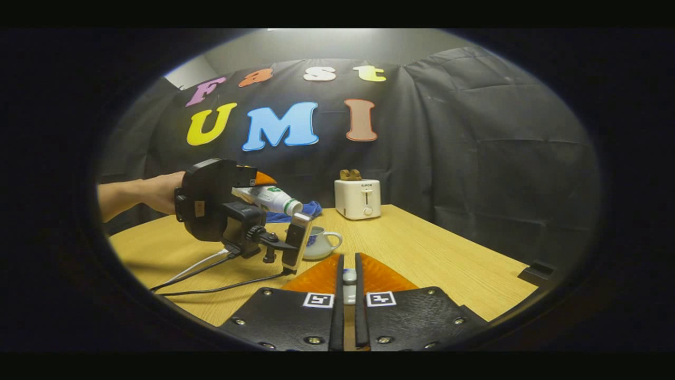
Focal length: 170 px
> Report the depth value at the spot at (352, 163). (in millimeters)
740 mm
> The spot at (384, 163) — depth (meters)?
0.758 m
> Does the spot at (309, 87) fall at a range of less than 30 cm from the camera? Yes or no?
no
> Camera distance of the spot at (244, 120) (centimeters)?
63.7 cm
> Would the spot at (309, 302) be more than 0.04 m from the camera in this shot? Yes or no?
yes
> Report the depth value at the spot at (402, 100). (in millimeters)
679 mm
